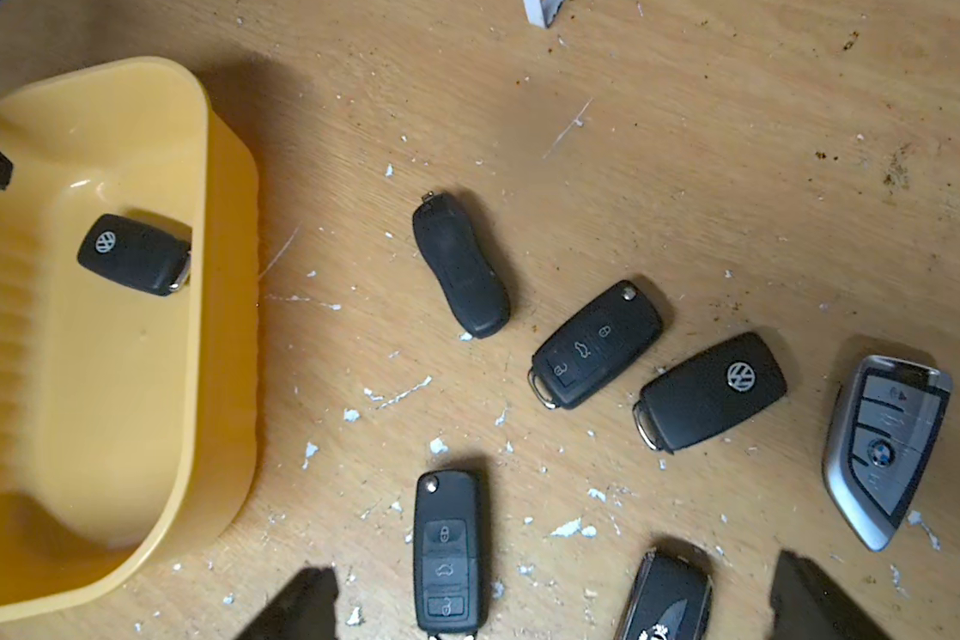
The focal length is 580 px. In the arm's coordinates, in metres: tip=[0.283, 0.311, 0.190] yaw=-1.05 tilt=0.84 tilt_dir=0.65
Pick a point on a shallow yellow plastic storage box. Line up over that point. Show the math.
Shallow yellow plastic storage box: at (58, 448)
Going straight down, the gripper lands at: (600, 537)
Gap right in the image: about -0.299 m
Gap up in the image: about 0.037 m
Image right, in the arm's axes = (cos(yaw), sin(yaw)) = (cos(-1.05), sin(-1.05)) = (0.498, -0.867)
Image up, in the arm's axes = (-sin(yaw), cos(yaw)) = (0.867, 0.498)
Move = gap right * image right + gap up * image up = -0.299 * (0.498, -0.867) + 0.037 * (0.867, 0.498) = (-0.117, 0.278) m
Target = tip + move = (0.283, 0.311) + (-0.117, 0.278) = (0.166, 0.589) m
Distance to move = sqrt((-0.117)^2 + 0.278^2) = 0.302 m
Lined up to begin with (within 0.02 m)? 0.302 >= 0.02, so no
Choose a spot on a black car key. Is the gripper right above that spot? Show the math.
Black car key: at (613, 329)
Going straight down, the gripper lands at: (600, 537)
Gap right in the image: about 0.010 m
Gap up in the image: about 0.086 m
Image right, in the arm's axes = (cos(yaw), sin(yaw)) = (cos(-1.05), sin(-1.05)) = (0.498, -0.867)
Image up, in the arm's axes = (-sin(yaw), cos(yaw)) = (0.867, 0.498)
Move = gap right * image right + gap up * image up = 0.010 * (0.498, -0.867) + 0.086 * (0.867, 0.498) = (0.080, 0.034) m
Target = tip + move = (0.283, 0.311) + (0.080, 0.034) = (0.363, 0.345) m
Distance to move = sqrt(0.080^2 + 0.034^2) = 0.087 m
Lined up (within 0.02 m)? 0.087 >= 0.02, so no
